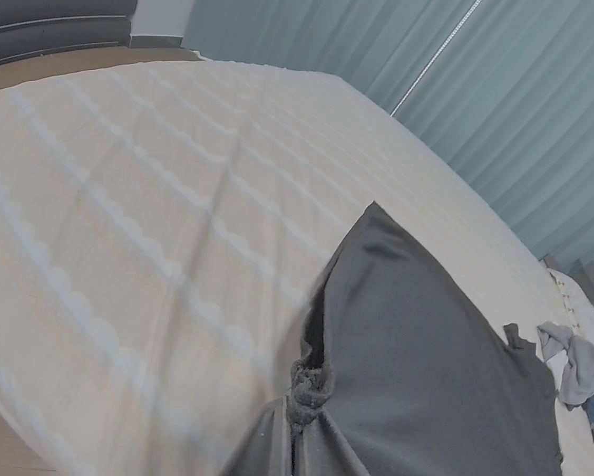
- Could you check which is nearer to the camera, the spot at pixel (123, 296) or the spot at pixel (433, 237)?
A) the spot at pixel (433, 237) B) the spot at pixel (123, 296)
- B
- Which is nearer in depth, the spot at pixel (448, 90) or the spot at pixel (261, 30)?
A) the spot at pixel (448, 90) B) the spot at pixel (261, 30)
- A
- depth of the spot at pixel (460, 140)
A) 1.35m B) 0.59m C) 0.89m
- A
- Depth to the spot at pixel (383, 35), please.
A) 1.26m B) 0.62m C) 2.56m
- A
